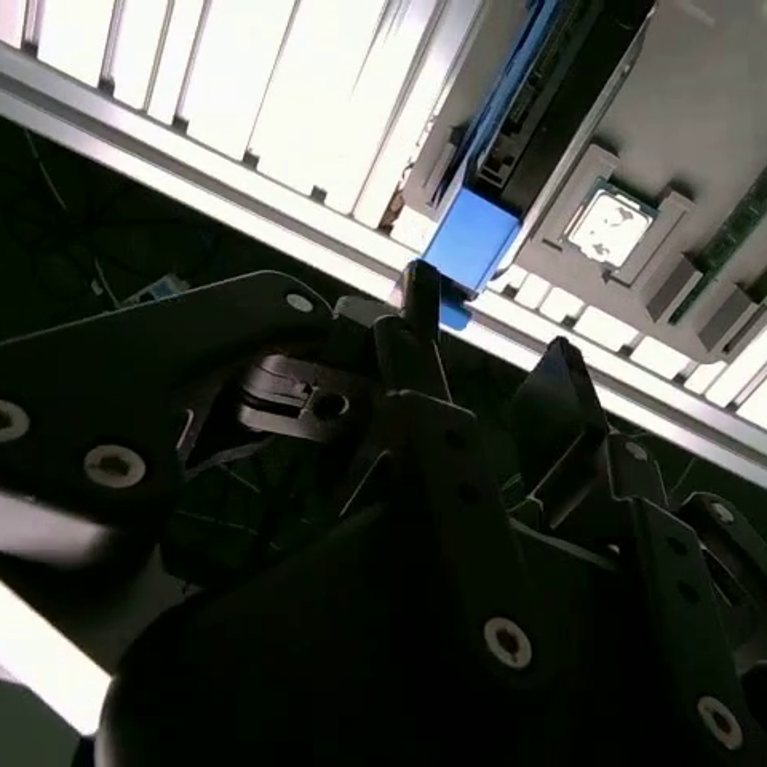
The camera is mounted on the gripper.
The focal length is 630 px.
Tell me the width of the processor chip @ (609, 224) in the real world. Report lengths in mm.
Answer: 34
